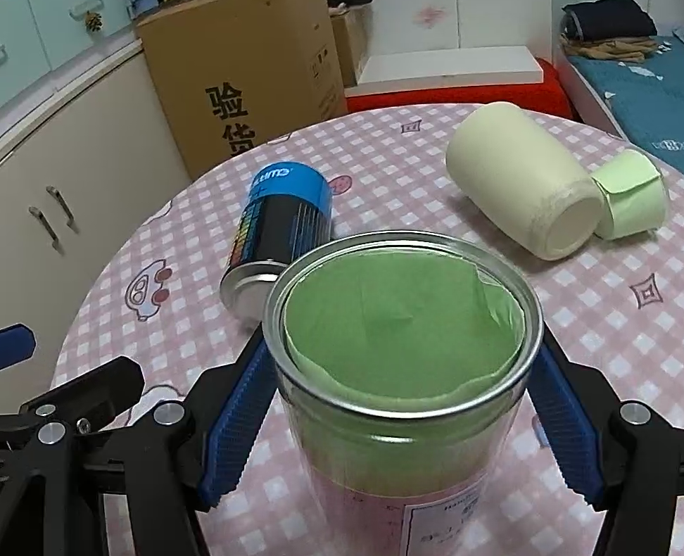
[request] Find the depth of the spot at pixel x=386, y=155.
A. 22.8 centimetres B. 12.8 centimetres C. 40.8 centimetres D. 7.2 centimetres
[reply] C
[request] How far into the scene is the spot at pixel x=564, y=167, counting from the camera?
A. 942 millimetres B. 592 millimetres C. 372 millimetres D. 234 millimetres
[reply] D
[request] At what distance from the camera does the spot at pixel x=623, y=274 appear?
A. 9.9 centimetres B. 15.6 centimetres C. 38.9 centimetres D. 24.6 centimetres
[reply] D
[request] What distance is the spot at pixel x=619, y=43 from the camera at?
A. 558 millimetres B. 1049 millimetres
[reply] B
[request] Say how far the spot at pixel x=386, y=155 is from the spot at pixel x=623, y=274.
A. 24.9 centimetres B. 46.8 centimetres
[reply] A
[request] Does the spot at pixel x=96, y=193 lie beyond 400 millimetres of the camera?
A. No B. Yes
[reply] B
